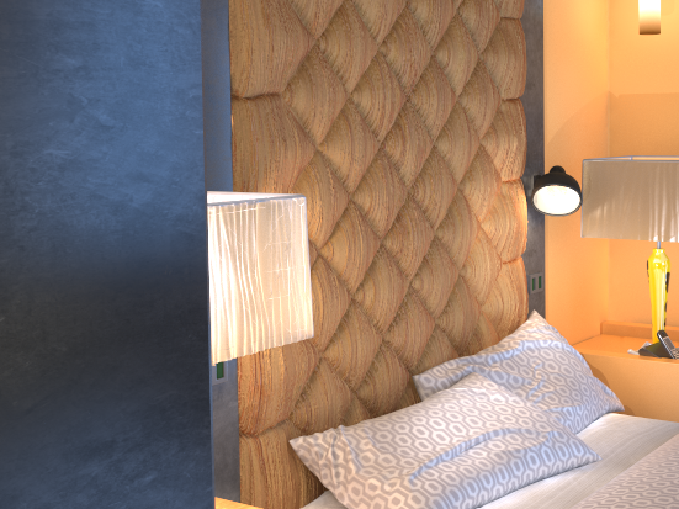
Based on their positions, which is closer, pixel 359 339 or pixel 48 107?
pixel 48 107

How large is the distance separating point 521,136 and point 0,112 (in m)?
3.13

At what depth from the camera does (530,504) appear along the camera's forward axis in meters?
2.99

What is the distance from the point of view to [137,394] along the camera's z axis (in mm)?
1055

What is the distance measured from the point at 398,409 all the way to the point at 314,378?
1.46 ft

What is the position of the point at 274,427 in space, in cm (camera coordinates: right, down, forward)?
(-17, 46, 299)

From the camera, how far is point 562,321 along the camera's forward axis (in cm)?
446

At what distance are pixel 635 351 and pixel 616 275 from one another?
0.66m

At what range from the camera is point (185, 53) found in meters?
1.07

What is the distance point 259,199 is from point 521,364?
5.78 ft

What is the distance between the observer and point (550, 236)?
4332 millimetres

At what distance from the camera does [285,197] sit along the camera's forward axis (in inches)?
86.9

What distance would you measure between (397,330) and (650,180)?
1.20 m

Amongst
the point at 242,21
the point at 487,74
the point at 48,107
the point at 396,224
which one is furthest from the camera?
the point at 487,74

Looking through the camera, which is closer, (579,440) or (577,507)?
(577,507)

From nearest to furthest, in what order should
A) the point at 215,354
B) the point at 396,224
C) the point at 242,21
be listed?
the point at 215,354 < the point at 242,21 < the point at 396,224

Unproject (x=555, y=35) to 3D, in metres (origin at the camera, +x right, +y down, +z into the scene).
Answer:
(0.86, -0.88, 4.28)

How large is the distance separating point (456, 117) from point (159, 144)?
103 inches

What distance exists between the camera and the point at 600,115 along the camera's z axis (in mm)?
4654

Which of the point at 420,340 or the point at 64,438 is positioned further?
the point at 420,340

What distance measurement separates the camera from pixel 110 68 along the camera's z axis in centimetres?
100

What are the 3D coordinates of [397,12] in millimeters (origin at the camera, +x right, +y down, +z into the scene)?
(174, -734, 3288)

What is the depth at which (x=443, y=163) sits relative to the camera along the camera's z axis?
11.6 ft
